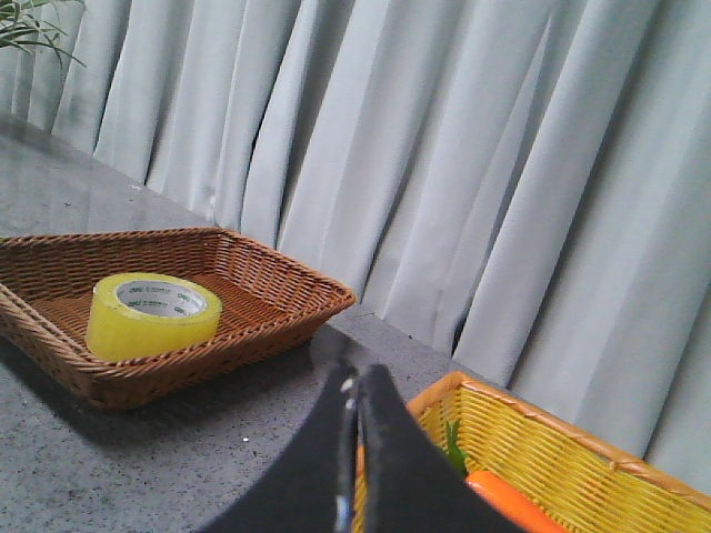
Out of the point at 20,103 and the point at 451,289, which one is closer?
the point at 451,289

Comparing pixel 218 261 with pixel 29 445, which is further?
pixel 218 261

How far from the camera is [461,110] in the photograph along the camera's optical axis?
0.664 m

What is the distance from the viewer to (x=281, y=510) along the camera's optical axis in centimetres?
6.5

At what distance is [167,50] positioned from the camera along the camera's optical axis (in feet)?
3.296

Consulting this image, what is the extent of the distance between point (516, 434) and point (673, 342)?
0.750 ft

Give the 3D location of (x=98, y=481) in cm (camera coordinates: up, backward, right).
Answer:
(-14.9, -36.1, -17.2)

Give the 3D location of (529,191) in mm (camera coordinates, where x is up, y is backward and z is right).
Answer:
(74, -638, 198)

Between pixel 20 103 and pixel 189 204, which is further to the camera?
pixel 20 103

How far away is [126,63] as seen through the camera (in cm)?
104.9

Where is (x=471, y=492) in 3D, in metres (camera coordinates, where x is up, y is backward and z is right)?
(-0.030, -0.069, 0.014)

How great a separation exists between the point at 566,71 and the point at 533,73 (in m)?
0.043

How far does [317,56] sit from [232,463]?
1.995 feet

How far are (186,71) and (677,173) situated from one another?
0.786 meters

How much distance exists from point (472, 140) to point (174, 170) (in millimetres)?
594

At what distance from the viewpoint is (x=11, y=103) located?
1.296m

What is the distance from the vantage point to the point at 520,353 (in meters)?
0.688

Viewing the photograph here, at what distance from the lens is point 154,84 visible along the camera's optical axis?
102.0 centimetres

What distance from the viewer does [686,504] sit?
434mm

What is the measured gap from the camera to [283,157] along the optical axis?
846mm

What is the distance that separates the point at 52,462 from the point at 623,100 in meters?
0.638

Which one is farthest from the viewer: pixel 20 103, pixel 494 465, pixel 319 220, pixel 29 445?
pixel 20 103

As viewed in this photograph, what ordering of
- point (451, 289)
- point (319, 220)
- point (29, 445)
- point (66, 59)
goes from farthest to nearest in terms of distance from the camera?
point (66, 59), point (319, 220), point (451, 289), point (29, 445)
